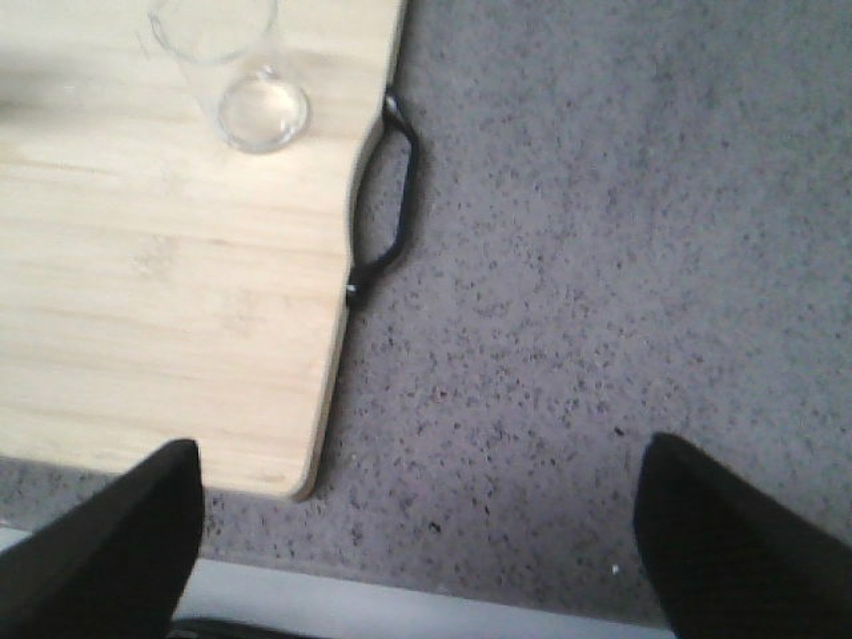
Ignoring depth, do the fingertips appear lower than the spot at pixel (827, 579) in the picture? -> no
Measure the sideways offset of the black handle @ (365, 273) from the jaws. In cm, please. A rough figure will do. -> left: 3 cm
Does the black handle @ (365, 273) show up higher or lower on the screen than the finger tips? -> higher
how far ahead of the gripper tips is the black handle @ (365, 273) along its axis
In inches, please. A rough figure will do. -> approx. 7 in
